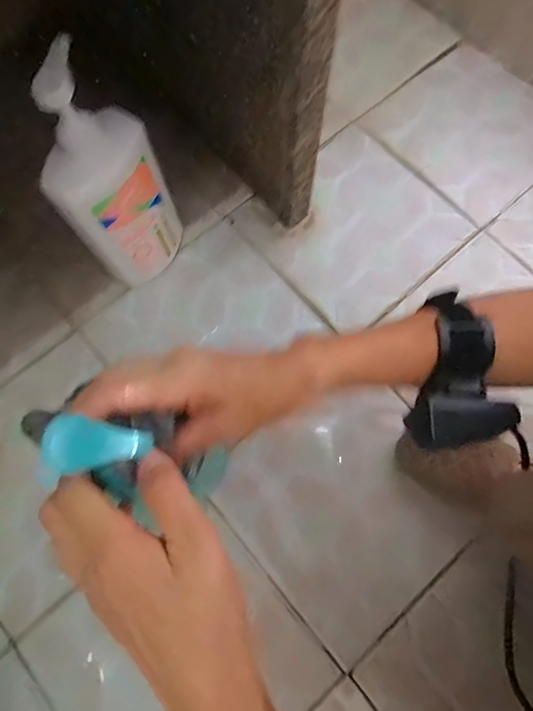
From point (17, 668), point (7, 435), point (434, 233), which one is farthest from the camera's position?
point (434, 233)

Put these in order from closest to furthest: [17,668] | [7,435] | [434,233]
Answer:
[17,668], [7,435], [434,233]

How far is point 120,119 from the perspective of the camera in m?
0.368

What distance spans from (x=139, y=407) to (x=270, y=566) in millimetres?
314

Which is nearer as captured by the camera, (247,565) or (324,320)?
(247,565)

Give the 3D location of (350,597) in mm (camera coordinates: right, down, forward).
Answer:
(93, 269, 437)

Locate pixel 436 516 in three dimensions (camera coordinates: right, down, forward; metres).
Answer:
(0.193, 0.181, 0.445)

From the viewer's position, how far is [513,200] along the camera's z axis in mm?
546

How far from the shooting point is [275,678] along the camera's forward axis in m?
0.394

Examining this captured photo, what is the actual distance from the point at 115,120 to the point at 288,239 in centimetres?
25.4

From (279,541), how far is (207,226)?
0.414 m

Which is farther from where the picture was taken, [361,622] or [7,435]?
[7,435]

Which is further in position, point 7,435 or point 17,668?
point 7,435

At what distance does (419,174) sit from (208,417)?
1.654 ft

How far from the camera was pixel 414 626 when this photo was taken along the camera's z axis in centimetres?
42.3

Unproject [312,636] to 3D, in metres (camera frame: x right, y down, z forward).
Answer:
(0.049, 0.299, 0.419)

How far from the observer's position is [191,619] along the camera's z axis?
168 millimetres

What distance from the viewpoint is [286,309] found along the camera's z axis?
50.9 cm

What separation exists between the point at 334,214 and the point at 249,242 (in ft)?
0.422

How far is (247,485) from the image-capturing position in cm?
46.3

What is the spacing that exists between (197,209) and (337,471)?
0.398 m

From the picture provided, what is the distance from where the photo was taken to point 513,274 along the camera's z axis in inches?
20.24

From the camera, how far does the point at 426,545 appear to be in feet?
1.455
